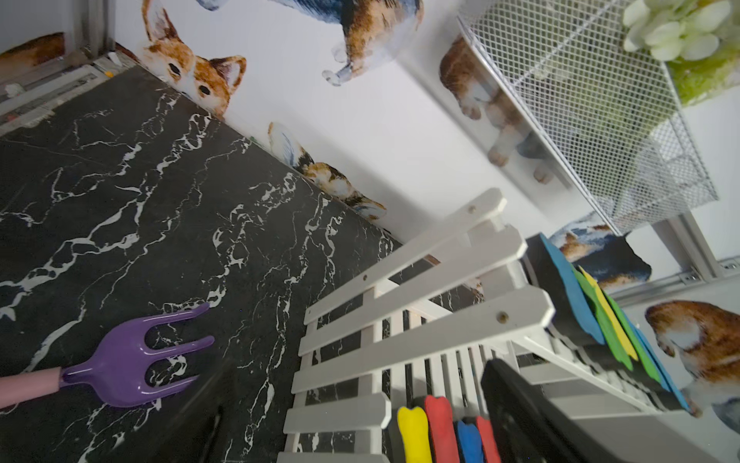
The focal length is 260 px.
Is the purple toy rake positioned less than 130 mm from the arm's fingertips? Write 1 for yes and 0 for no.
0
